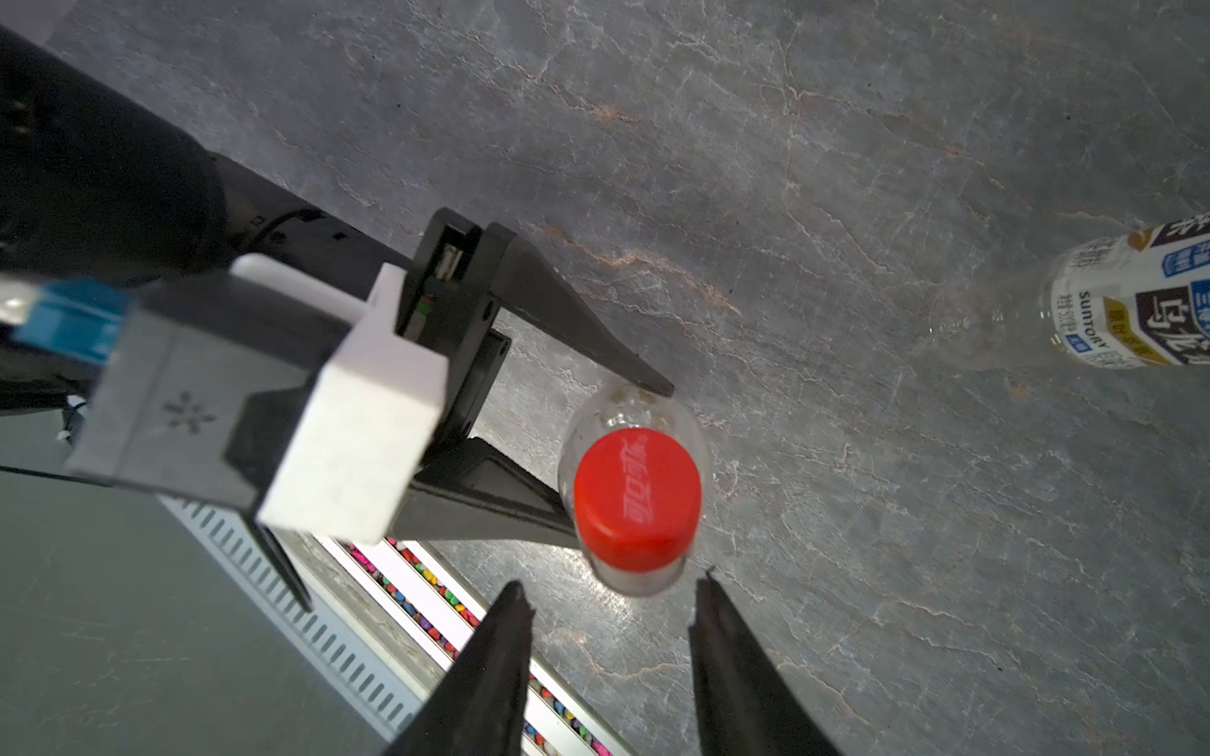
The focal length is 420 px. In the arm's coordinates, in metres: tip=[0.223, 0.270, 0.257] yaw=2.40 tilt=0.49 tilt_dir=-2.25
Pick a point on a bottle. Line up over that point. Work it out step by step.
Bottle: pixel (1111, 305)
Going straight down, the gripper lands at: (621, 445)
Gap right in the image: about 0.223 m
Gap up in the image: about 0.081 m
Image right, in the arm's axes = (cos(yaw), sin(yaw)) = (cos(2.40), sin(2.40)) = (-0.737, 0.675)
Image up, in the arm's axes = (-sin(yaw), cos(yaw)) = (-0.675, -0.737)
Move = gap right * image right + gap up * image up = 0.223 * (-0.737, 0.675) + 0.081 * (-0.675, -0.737) = (-0.219, 0.091) m
New position = tip + move = (0.223, 0.270) + (-0.219, 0.091) = (0.004, 0.361) m
Distance to move = sqrt((-0.219)^2 + 0.091^2) = 0.237 m
Lined up to begin with (within 0.02 m)? 0.237 >= 0.02, so no
